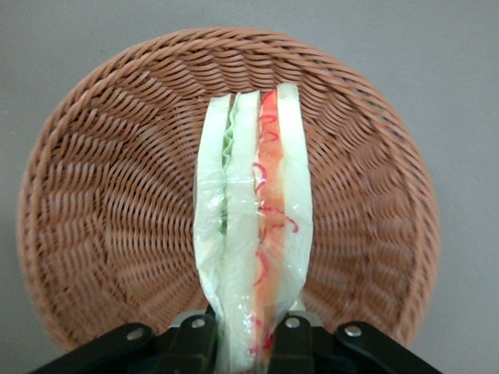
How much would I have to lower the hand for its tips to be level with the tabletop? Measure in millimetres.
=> 135 mm
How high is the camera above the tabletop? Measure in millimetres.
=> 291 mm
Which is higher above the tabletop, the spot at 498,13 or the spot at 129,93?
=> the spot at 129,93
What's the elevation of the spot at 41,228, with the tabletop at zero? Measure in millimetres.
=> 47 mm
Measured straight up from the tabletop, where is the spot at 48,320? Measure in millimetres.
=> 54 mm
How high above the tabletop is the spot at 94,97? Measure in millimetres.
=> 52 mm
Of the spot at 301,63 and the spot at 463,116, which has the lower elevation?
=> the spot at 463,116
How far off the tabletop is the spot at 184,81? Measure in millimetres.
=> 31 mm
